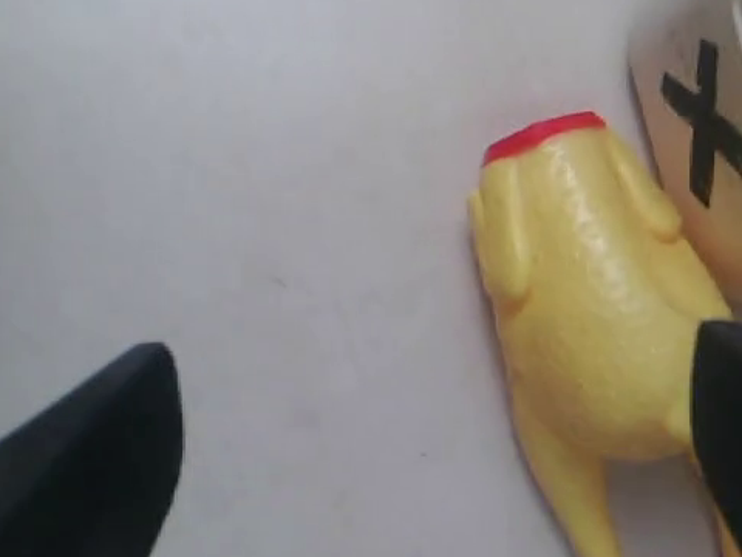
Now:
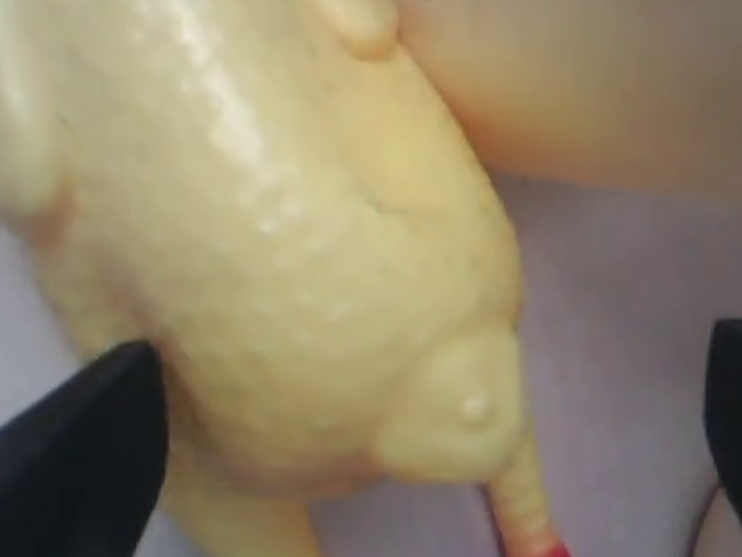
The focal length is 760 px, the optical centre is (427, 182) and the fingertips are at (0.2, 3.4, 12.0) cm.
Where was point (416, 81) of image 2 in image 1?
[689, 253]
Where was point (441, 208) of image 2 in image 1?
[704, 313]
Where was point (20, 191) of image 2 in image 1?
[513, 286]
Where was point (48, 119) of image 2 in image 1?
[530, 258]
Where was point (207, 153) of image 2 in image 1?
[599, 277]
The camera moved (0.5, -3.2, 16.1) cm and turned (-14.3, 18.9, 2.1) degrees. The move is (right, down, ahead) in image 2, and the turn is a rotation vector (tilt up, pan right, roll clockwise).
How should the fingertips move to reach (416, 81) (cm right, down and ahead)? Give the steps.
Match in image 1: (689, 253)
Lens distortion: small, but the point shifts too little to triangulate reliably
Estimated depth ≈ 13.7 cm
Right of the camera = (x - centre x) × depth / focal length = (416 - 427) × 13.7 / 760 = -0.2 cm
Down from the camera = (y - centre y) × depth / focal length = (81 - 182) × 13.7 / 760 = -1.8 cm
Offset = (right, down, depth) - fingertips = (-0.2, -1.8, 13.7) - (0.2, 3.4, 12.0) = (-0.4, -5.2, 1.7) cm
Would closing now pinch that exact spot? no
